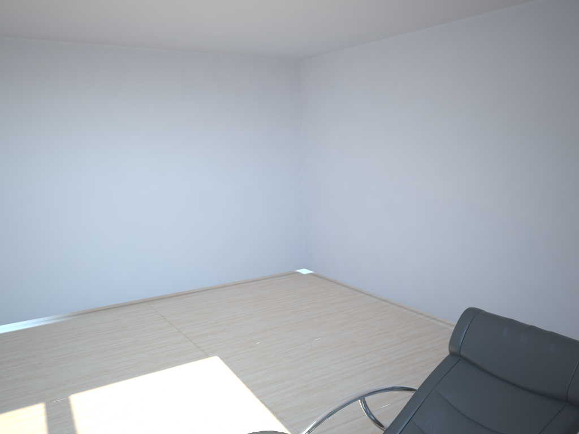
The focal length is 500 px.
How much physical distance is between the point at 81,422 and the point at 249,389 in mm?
1193

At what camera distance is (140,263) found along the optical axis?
5915 millimetres

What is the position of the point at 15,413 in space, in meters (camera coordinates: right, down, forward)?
(-1.94, 1.40, 3.55)

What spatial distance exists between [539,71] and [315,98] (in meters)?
3.08

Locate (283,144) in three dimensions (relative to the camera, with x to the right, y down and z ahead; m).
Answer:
(-0.08, -0.98, 6.79)

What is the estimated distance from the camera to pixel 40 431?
131 inches

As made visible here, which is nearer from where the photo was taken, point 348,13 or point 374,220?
point 348,13

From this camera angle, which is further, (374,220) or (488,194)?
(374,220)

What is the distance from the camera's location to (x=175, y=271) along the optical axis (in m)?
6.17

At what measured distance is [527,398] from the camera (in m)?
2.29

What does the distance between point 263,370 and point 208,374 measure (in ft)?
1.47

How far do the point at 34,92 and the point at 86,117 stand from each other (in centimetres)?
55

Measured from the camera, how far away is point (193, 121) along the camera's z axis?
606cm

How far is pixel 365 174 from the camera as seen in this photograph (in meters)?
5.91

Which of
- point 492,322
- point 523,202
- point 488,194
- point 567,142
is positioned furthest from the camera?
point 488,194

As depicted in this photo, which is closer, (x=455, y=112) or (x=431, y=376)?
(x=431, y=376)

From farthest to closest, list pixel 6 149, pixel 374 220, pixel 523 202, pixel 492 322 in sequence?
pixel 374 220 → pixel 6 149 → pixel 523 202 → pixel 492 322

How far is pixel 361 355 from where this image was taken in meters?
4.39

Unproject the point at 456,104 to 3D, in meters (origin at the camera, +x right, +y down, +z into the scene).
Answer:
(1.57, -1.07, 4.74)

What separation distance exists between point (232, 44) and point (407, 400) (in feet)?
13.3

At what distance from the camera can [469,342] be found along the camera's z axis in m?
2.61

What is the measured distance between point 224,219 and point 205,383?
2.81 m

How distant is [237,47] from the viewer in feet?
18.7
